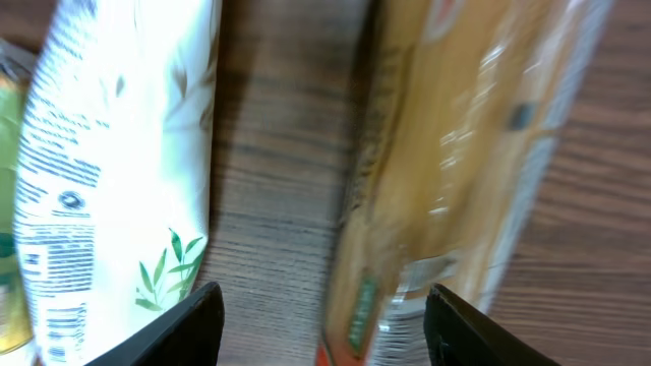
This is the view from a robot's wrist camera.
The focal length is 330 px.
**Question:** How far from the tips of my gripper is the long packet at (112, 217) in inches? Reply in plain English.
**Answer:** It measures 3.3 in.

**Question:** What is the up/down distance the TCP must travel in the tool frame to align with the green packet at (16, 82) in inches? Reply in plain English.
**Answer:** 2.2 in up in the wrist view.

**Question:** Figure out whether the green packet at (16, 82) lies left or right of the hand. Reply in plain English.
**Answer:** Left, no doubt.

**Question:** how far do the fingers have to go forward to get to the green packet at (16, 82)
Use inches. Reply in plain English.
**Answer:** 1.7 in more.

